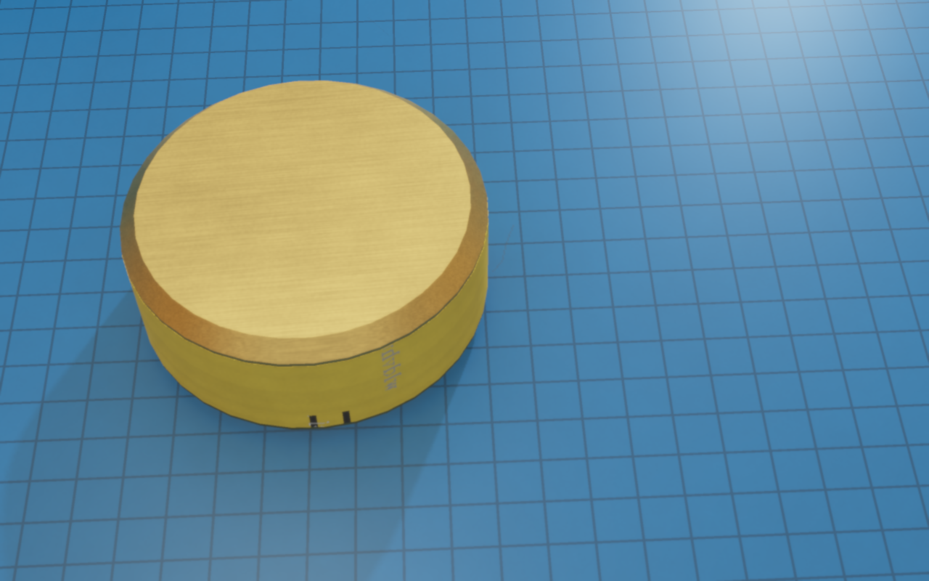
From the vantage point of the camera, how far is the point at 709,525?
12.15 inches

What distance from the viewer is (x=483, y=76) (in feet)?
1.287

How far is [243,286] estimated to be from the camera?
305 millimetres

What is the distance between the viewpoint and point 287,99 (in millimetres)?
339

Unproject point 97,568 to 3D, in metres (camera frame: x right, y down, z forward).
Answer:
(-0.080, 0.060, 0.303)

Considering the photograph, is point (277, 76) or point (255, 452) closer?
point (255, 452)

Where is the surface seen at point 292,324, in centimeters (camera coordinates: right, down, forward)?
(-3.7, 0.7, 29.9)

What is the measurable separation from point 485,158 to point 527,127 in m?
0.016

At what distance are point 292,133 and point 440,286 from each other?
5.7cm

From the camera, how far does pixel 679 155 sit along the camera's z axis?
0.374 meters

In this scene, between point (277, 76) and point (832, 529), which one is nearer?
point (832, 529)

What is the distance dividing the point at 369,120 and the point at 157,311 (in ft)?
0.230

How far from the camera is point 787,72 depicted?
39.2cm

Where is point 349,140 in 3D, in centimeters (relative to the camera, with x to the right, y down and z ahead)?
(-2.7, -3.6, 33.0)

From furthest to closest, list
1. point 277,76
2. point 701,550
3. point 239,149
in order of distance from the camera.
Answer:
point 277,76 → point 239,149 → point 701,550

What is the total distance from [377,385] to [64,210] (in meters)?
0.108

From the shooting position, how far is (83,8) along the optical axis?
16.14 inches

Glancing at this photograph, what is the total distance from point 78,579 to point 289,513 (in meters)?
0.047

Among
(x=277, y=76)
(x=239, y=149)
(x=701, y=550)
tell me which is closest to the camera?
(x=701, y=550)

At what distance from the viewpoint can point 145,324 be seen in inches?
12.76

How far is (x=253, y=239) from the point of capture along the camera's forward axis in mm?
313

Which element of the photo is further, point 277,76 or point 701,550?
point 277,76
